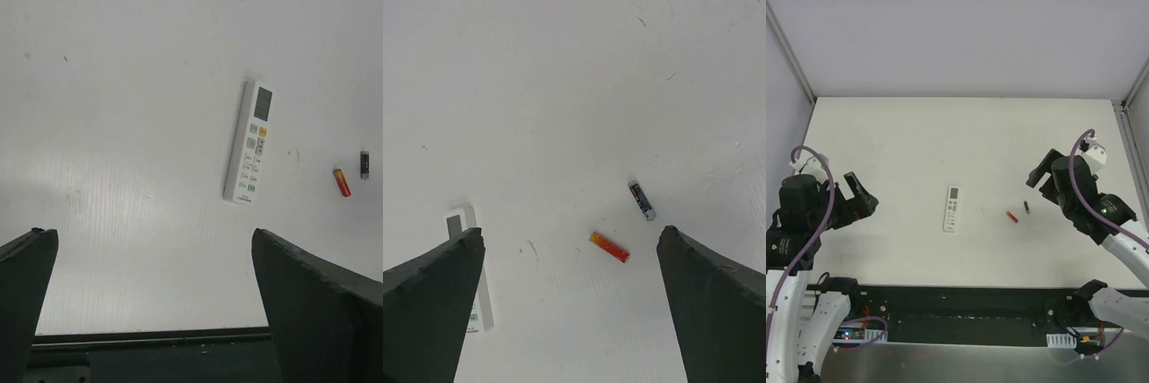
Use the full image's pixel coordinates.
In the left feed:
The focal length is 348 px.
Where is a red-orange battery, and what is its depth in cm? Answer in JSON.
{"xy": [340, 182], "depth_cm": 48.8}
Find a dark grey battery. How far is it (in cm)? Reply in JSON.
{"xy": [364, 165], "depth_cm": 50.8}
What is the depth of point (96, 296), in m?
0.36
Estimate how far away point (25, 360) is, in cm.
12.0
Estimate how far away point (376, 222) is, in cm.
52.8
